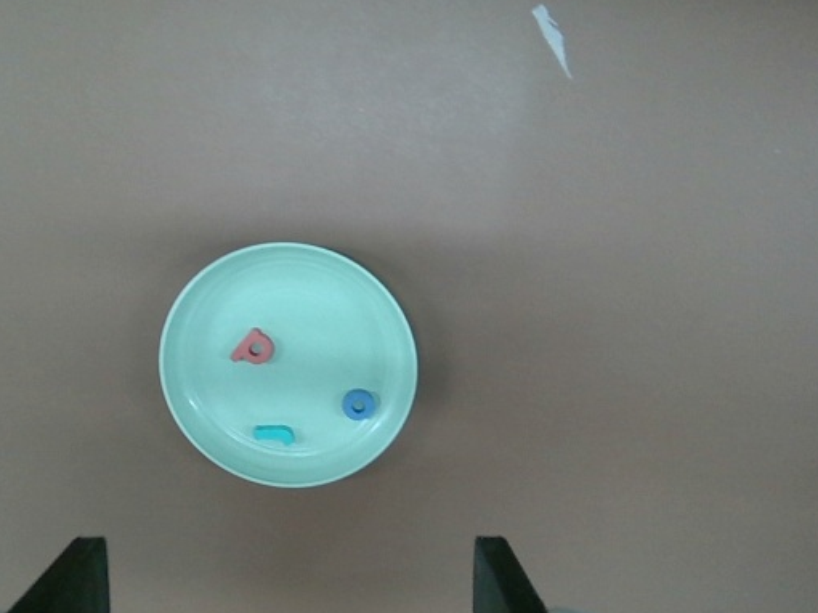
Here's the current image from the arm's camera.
**In the real world, how wide is the green plate at (339, 332)? In centimeters, please. Number only.**
19.9

**Give the depth of the green plate at (339, 332) relative to the camera. In centimeters, please. Number only.**
49.4

